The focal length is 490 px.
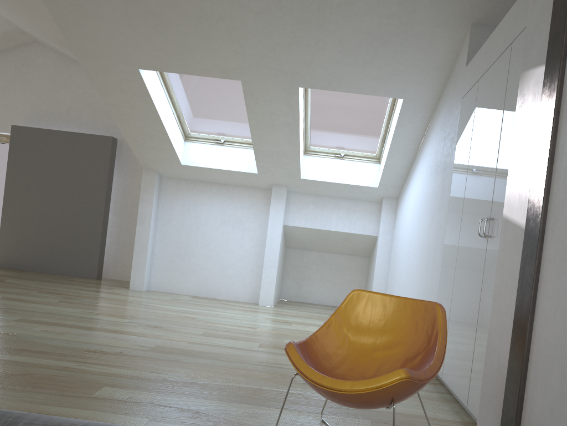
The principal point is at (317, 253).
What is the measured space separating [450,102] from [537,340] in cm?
311

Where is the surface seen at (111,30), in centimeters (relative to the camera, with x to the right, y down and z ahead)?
(-189, -205, 451)

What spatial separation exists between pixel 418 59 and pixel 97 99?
5.77m

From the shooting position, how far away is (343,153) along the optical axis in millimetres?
6625

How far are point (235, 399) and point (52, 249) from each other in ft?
20.3

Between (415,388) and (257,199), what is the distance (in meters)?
5.41

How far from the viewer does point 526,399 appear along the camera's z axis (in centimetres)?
179

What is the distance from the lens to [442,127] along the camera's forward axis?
460 cm

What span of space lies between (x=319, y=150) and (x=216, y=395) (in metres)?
4.44

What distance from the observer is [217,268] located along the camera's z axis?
7.10 metres

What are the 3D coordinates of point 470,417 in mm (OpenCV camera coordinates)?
(925, 992, 2975)

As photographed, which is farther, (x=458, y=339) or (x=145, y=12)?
(x=145, y=12)

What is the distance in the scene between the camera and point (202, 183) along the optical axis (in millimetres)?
7095

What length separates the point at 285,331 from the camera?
202 inches

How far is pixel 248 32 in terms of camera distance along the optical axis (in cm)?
434

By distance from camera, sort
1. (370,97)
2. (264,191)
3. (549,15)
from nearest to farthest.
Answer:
1. (549,15)
2. (370,97)
3. (264,191)

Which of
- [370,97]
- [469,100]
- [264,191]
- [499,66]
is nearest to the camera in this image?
[499,66]

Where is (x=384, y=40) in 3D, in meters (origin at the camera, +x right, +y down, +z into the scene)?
(0.58, -1.84, 4.24)

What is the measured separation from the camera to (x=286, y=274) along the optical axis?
7.93 metres

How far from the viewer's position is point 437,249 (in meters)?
4.21

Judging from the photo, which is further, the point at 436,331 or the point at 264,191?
the point at 264,191

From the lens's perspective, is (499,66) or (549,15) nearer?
(549,15)

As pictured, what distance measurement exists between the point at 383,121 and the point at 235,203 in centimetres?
245
